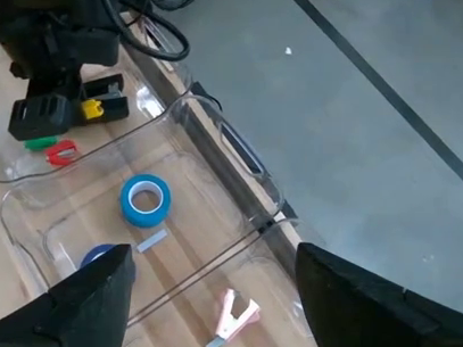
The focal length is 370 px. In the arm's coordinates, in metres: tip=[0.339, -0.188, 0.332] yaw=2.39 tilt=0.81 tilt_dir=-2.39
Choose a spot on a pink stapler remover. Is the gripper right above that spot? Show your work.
Pink stapler remover: pixel (231, 327)
Spot straight below the gripper: (174, 339)
Offset right in the picture ≈ 0.064 m
Offset up in the picture ≈ 0.013 m
Picture right, in the arm's axes = (cos(yaw), sin(yaw)) = (cos(2.39), sin(2.39)) = (-0.731, 0.683)
Picture up, in the arm's axes = (-sin(yaw), cos(yaw)) = (-0.683, -0.731)
Move = offset right × picture right + offset up × picture up = 0.064 × (-0.731, 0.683) + 0.013 × (-0.683, -0.731) = (-0.056, 0.034) m
Target = tip + move = (0.339, -0.188) + (-0.056, 0.034) = (0.283, -0.154) m
Length of the move = √((-0.056)² + 0.034²) = 0.066 m
Lined up (within 0.02 m)? 0.066 ≥ 0.02, so no
